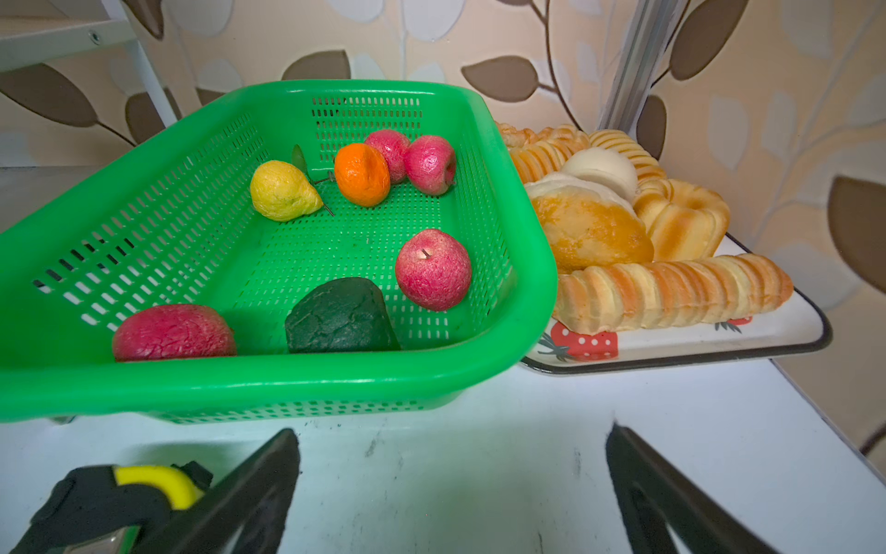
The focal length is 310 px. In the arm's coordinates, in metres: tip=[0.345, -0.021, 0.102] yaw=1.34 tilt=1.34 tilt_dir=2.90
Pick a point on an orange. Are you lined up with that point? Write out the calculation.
Orange: at (361, 166)
Spot straight below the gripper: (442, 530)
Error right in the image ≈ -0.089 m
Error up in the image ≈ 0.265 m
Image right, in the arm's axes = (cos(yaw), sin(yaw)) = (cos(1.34), sin(1.34)) = (0.229, 0.973)
Image up, in the arm's axes = (-sin(yaw), cos(yaw)) = (-0.973, 0.229)
Move = error right · image right + error up · image up = -0.089 · (0.229, 0.973) + 0.265 · (-0.973, 0.229) = (-0.278, -0.026) m
Goal = tip + move = (0.345, -0.021) + (-0.278, -0.026) = (0.067, -0.047) m
Length of the move = √((-0.278)² + (-0.026)²) = 0.279 m
Lined up (within 0.02 m)? 0.279 ≥ 0.02, so no
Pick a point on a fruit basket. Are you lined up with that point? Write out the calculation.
Fruit basket: at (155, 233)
Spot straight below the gripper: (442, 530)
Error right in the image ≈ -0.197 m
Error up in the image ≈ 0.135 m
Image right, in the arm's axes = (cos(yaw), sin(yaw)) = (cos(1.34), sin(1.34)) = (0.229, 0.973)
Image up, in the arm's axes = (-sin(yaw), cos(yaw)) = (-0.973, 0.229)
Move = error right · image right + error up · image up = -0.197 · (0.229, 0.973) + 0.135 · (-0.973, 0.229) = (-0.176, -0.161) m
Goal = tip + move = (0.345, -0.021) + (-0.176, -0.161) = (0.169, -0.182) m
Length of the move = √((-0.176)² + (-0.161)²) = 0.239 m
Lined up (within 0.02 m)? 0.239 ≥ 0.02, so no
